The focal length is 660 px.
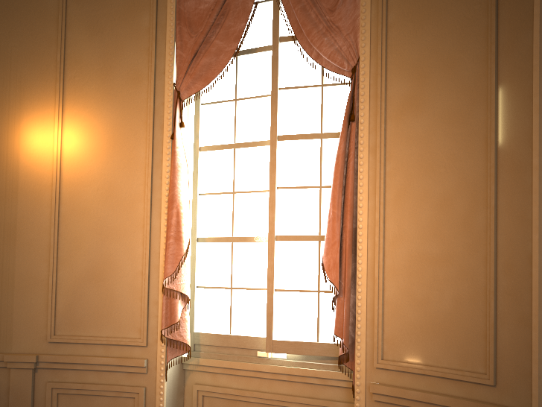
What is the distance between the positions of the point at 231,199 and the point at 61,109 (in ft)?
4.32

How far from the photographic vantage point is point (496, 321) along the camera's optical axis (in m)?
2.99

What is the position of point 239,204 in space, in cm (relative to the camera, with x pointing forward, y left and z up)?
(435, 21, -1)

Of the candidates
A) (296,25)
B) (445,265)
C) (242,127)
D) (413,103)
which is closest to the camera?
(445,265)

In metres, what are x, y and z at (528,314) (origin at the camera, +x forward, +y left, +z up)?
(2.86, -1.12, -0.48)

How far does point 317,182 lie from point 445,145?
0.94 meters

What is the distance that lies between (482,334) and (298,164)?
1.56 meters

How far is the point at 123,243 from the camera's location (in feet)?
14.3

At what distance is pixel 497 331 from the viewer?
298 cm

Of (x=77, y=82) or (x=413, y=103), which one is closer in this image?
(x=413, y=103)

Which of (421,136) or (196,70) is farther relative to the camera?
(196,70)

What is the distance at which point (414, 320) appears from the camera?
11.0ft

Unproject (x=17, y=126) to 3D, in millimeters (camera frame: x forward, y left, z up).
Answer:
(4516, 1727, 523)

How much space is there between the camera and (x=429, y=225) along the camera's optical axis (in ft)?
10.9

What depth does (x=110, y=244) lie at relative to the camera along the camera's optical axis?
4375 millimetres

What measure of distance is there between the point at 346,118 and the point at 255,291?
1264mm

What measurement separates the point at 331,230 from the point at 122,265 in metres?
1.51

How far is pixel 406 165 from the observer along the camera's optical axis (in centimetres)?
348

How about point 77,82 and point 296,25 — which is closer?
point 296,25

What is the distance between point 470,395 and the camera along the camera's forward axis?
306 cm

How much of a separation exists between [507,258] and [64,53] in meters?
3.20

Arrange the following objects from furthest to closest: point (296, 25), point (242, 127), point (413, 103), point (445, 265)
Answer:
1. point (242, 127)
2. point (296, 25)
3. point (413, 103)
4. point (445, 265)

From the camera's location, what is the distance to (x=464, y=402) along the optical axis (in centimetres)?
303
